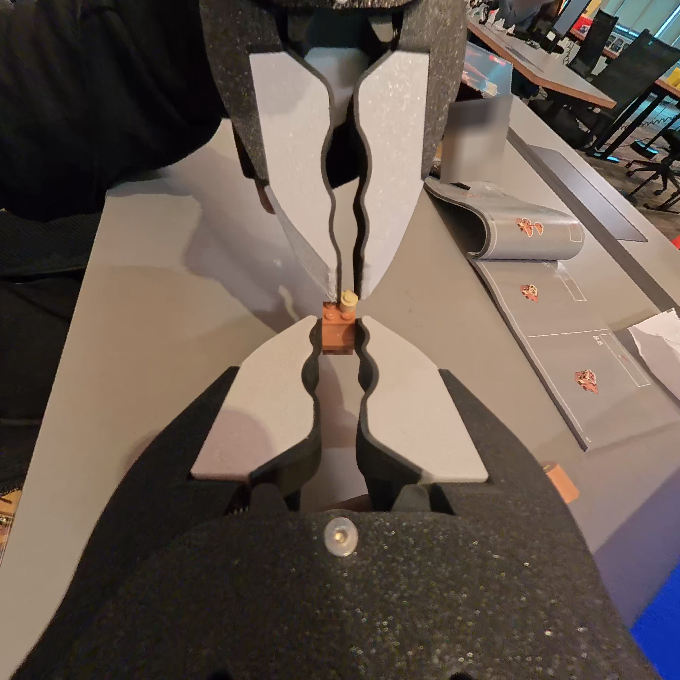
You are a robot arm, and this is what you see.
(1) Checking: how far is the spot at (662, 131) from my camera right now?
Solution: About 329.6 cm.
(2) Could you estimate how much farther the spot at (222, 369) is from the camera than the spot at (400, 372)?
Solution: About 8.1 cm.
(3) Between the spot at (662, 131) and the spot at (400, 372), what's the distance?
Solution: About 546.1 cm.
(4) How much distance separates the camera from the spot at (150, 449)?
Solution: About 6.8 cm.
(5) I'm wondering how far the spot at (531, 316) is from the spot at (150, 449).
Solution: About 30.6 cm.
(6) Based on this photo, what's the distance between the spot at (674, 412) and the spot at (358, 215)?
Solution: About 33.7 cm.
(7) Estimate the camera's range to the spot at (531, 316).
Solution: About 26.9 cm.
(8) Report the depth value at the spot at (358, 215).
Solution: About 12.6 cm.
